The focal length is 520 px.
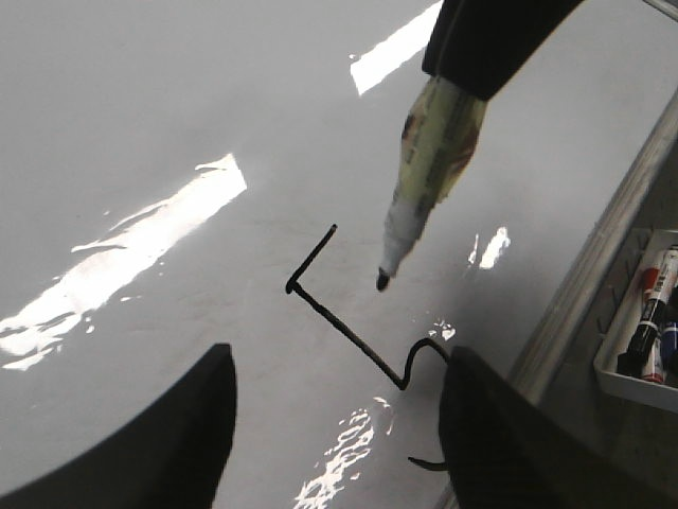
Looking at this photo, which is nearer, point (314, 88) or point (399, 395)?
point (399, 395)

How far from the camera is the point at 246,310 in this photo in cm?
25.6

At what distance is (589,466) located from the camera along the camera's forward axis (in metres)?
0.072

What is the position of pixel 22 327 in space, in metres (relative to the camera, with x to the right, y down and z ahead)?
(-0.136, 0.040, 0.227)

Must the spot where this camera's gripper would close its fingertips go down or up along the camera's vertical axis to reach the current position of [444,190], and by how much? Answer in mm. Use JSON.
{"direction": "up", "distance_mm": 50}

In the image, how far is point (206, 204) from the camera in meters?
0.281

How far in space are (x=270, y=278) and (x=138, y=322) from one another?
0.215 ft

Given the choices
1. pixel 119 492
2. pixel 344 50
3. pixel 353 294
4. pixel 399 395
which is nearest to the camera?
pixel 119 492

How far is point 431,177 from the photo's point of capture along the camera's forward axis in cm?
19.6

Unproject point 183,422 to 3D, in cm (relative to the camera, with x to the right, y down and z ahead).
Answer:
(-2.4, 2.9, 8.1)

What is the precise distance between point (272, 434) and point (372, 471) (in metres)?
0.047

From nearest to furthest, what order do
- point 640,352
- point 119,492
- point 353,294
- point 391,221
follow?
point 119,492
point 391,221
point 353,294
point 640,352

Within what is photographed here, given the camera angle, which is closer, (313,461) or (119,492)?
(119,492)

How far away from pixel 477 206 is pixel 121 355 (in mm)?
219

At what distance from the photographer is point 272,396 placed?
23.8 centimetres

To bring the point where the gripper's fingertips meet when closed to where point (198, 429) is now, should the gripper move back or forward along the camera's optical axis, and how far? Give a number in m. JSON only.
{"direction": "back", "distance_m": 0.029}

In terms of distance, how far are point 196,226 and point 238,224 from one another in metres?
0.022

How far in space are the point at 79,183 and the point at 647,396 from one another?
42.1cm

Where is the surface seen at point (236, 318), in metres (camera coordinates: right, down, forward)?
(-0.050, 0.041, 0.253)

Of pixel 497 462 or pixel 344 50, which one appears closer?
pixel 497 462

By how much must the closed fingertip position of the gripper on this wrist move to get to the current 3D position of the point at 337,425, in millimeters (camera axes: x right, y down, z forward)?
(-1, 55, 123)

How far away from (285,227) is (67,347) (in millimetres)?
118

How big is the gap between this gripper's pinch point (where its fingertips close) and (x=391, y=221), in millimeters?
107

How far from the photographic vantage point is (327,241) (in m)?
0.289

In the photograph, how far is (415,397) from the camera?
0.835 feet

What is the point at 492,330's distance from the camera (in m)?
0.284

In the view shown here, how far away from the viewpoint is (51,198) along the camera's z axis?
260 millimetres
